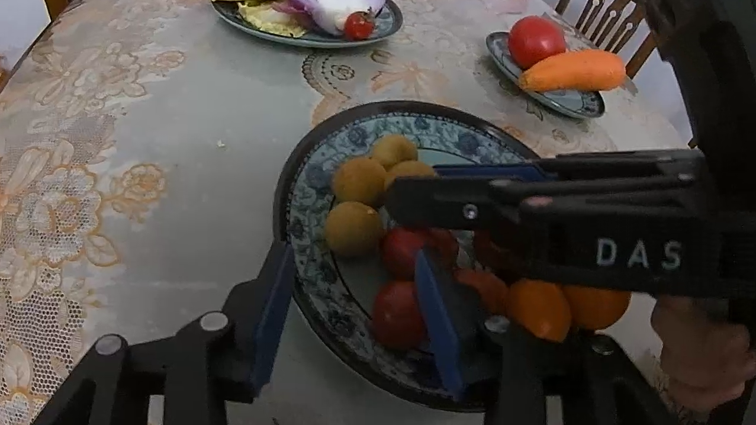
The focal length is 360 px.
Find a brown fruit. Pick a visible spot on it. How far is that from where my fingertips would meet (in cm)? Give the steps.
Where the fingertips would meet: at (350, 254), depth ≈ 13.1 cm
Brown fruit: at (359, 179), depth ≈ 15.7 cm
Ahead = object depth - fingertip depth = 15.7 - 13.1 = 2.6 cm
Right of the fingertips ≈ 0.4 cm
Down from the fingertips ≈ -2.7 cm
Distance = √(ahead² + right² + down²) = √(2.6² + 0.4² + (-2.7)²) = 3.8 cm
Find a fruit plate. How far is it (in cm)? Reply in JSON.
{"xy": [336, 291], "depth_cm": 13.8}
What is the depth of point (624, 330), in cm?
15.3
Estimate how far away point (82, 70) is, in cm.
21.0
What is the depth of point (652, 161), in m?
0.105
